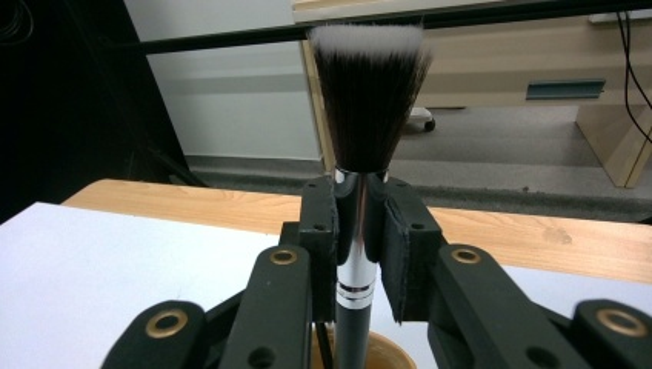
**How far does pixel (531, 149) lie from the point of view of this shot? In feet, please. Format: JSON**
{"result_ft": 4.8}

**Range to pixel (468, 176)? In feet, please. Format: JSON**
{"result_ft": 4.5}

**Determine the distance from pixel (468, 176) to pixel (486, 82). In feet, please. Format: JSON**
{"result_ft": 1.3}

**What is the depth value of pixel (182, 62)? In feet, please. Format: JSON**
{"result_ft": 4.8}

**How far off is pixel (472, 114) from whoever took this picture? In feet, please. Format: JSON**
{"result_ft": 6.0}

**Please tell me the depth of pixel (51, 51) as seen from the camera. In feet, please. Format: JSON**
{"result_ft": 3.9}

